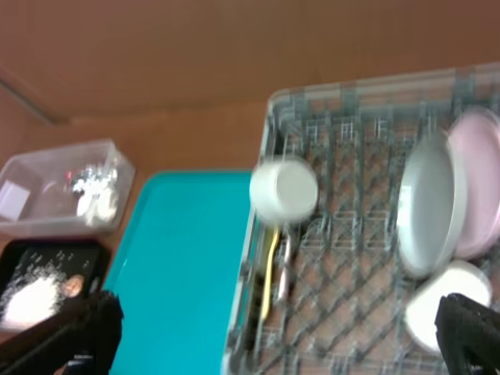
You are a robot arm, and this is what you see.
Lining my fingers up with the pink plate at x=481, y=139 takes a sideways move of 25.9 cm to the right.
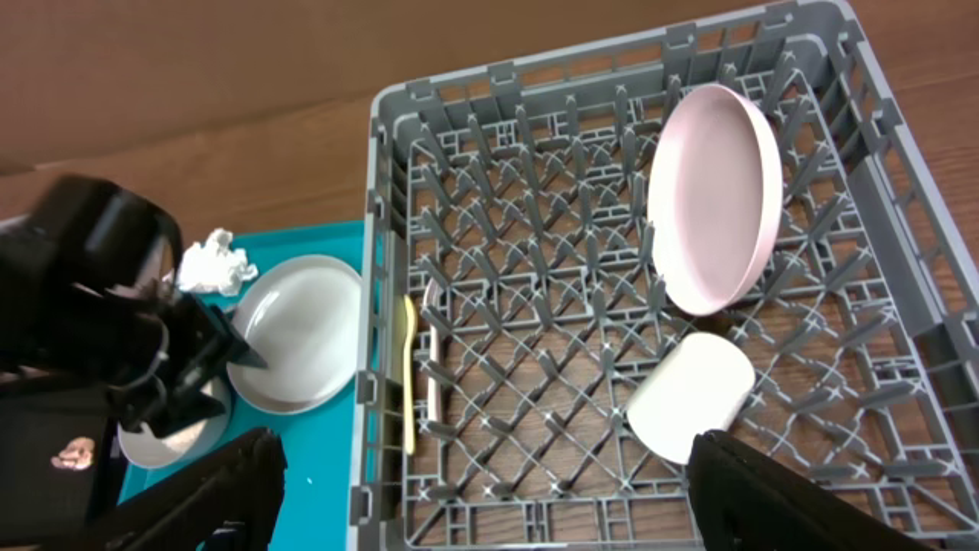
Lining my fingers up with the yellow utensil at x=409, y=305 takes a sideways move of 8.2 cm to the left.
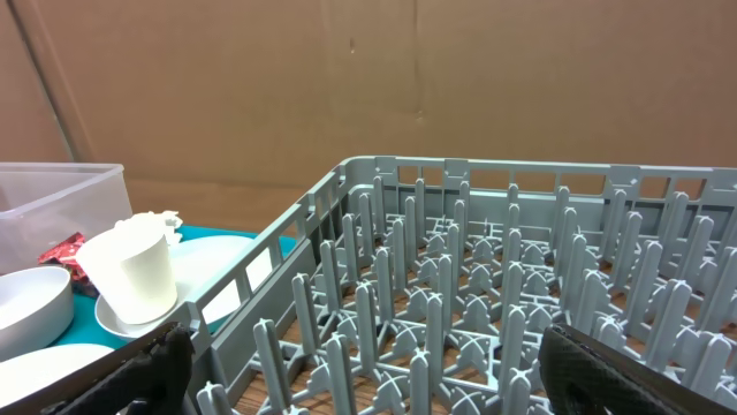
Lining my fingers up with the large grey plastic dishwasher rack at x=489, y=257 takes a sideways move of 14.0 cm to the right.
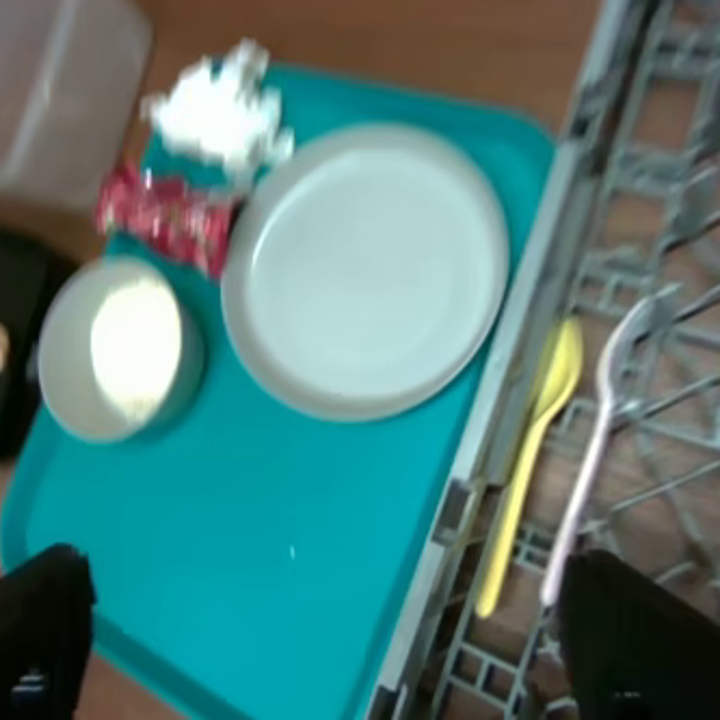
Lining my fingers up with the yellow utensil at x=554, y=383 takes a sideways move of 11.5 cm to the right.
